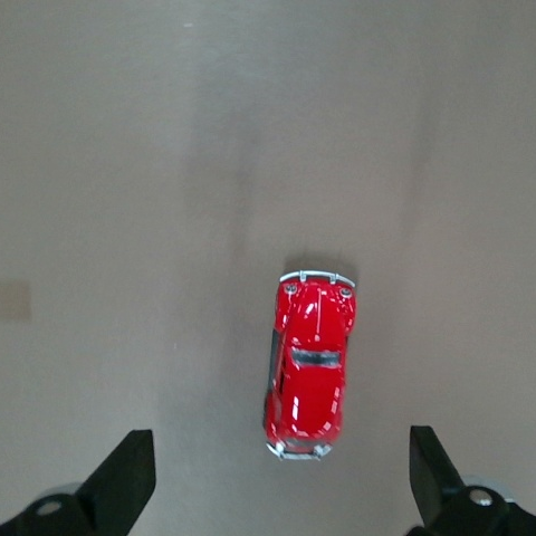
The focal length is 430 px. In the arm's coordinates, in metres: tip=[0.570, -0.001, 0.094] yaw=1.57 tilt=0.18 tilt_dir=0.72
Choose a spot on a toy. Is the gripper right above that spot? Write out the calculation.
Toy: at (314, 321)
Going straight down, the gripper lands at: (276, 355)
Gap right in the image ≈ 0.020 m
Gap up in the image ≈ 0.021 m
Image right, in the arm's axes = (cos(yaw), sin(yaw)) = (cos(1.57), sin(1.57)) = (0.001, 1.000)
Image up, in the arm's axes = (-sin(yaw), cos(yaw)) = (-1.000, 0.001)
Move = gap right × image right + gap up × image up = 0.020 × (0.001, 1.000) + 0.021 × (-1.000, 0.001) = (-0.021, 0.020) m
New position = tip + move = (0.570, -0.001) + (-0.021, 0.020) = (0.549, 0.019) m
Distance to move = √((-0.021)² + 0.020²) = 0.029 m
Lined up (within 0.02 m)? 0.029 ≥ 0.02, so no
